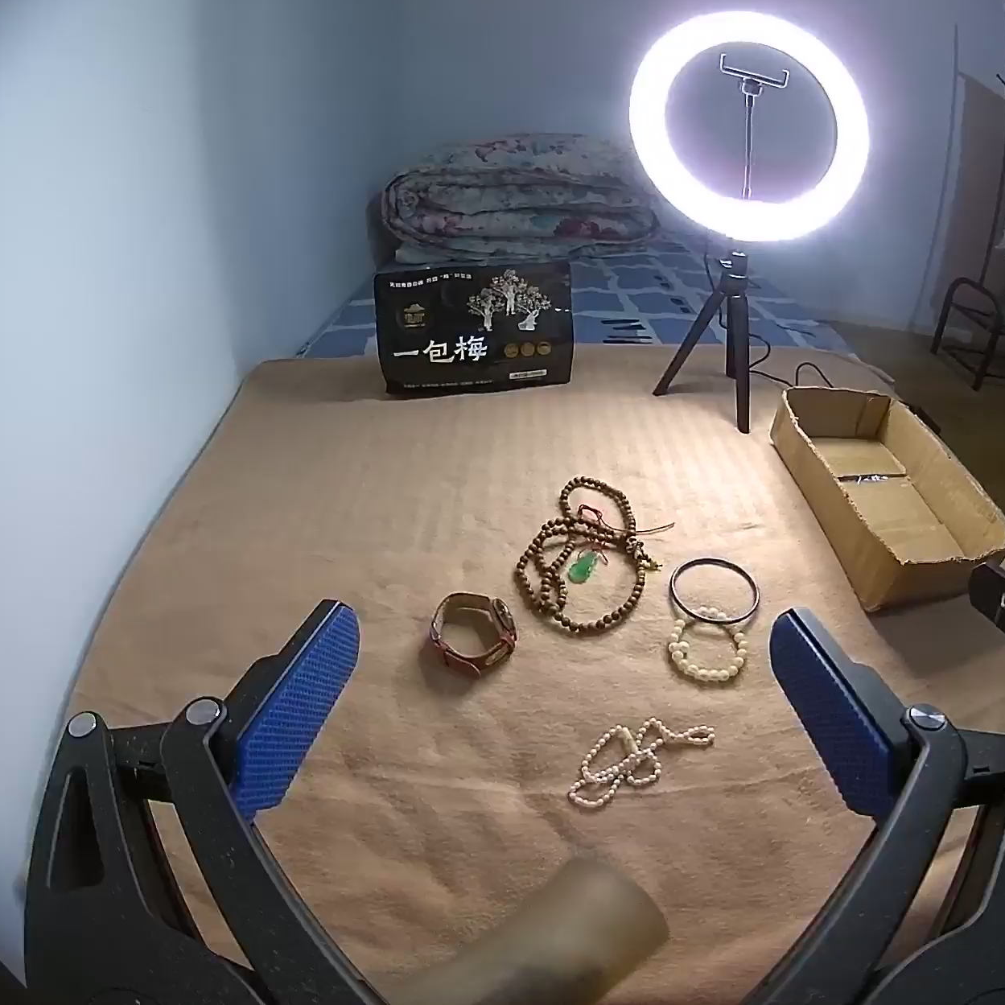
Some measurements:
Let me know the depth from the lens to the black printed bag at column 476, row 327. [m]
0.568 metres.
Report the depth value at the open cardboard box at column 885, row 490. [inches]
17.7 inches.
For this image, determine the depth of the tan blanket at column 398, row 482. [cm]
46.3 centimetres.
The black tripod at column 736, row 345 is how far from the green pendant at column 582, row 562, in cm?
31.9 centimetres.
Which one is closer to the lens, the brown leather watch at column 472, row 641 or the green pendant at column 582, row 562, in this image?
The brown leather watch.
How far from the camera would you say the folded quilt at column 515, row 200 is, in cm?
110.2 centimetres.
